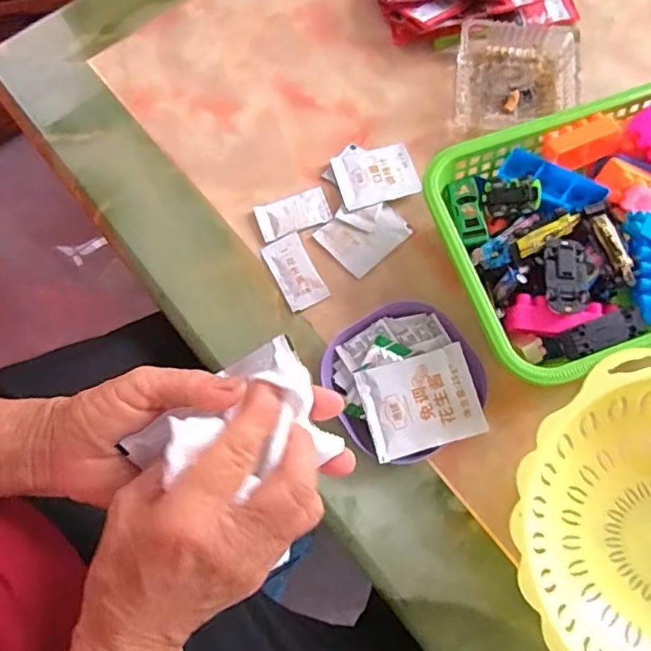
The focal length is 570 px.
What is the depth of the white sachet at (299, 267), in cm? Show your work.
Opposite edges: (277, 240), (313, 305)
True size: about 7.2 cm
Size in pixels = sqrt((313 - 277)^2 + (305 - 240)^2) = 74 px
Distance from the camera = focal length * true size / size in pixels = 570 * 7.2 / 74 = 55.5 cm
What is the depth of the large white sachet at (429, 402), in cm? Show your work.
Opposite edges: (366, 420), (474, 385)
True size: about 9.7 cm
Size in pixels = sqrt((474 - 366)^2 + (420 - 385)^2) = 114 px
Distance from the camera = focal length * true size / size in pixels = 570 * 9.7 / 114 = 48.5 cm
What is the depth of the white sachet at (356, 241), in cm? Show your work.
Opposite edges: (334, 259), (392, 209)
True size: about 7.5 cm
Size in pixels = sqrt((392 - 334)^2 + (259 - 209)^2) = 77 px
Distance from the camera = focal length * true size / size in pixels = 570 * 7.5 / 77 = 55.5 cm
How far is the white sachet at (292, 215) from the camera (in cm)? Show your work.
Opposite edges: (258, 226), (327, 202)
True size: about 7.3 cm
Size in pixels = sqrt((327 - 258)^2 + (226 - 202)^2) = 73 px
Distance from the camera = focal length * true size / size in pixels = 570 * 7.3 / 73 = 57.0 cm
